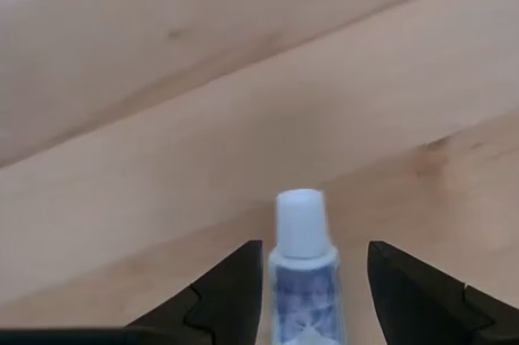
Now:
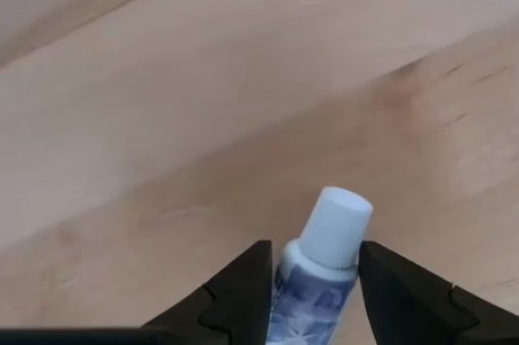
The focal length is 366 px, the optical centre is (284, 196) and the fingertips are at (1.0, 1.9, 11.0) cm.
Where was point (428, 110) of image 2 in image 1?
[456, 178]
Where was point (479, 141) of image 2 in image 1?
[501, 203]
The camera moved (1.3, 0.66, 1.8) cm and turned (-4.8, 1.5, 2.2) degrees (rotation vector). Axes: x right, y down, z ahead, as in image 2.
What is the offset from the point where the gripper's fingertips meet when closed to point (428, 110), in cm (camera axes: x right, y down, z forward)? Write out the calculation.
Match in image 1: (456, 178)
Lens distortion: small
Without the rotation = (456, 178) rotated by (4.8, -1.5, -2.2) degrees = (444, 141)
Shift in y = 141 - 110 = 31 px
Pixels from centre = 141 - 196 = -55 px
Depth = (focal length × move down - pixels from centre × move ahead) / shift = (366 × 0.66 - (-55) × 1.8) / 31 = (241.56 - (-99)) / 31 = 340.56 / 31 = 11.0 cm
Right of the camera = (x - centre x) × depth / focal length = (428 - 284) × 11.0 / 366 = 4.3 cm
Down from the camera = (y - centre y) × depth / focal length = (110 - 196) × 11.0 / 366 = -2.6 cm
From the fingertips = (right, down, depth) - fingertips = (4.3, -2.6, 11.0) - (1.0, 1.9, 11.0) = (3.3, -4.5, 0.0) cm
Would closing now pinch that exact spot? no
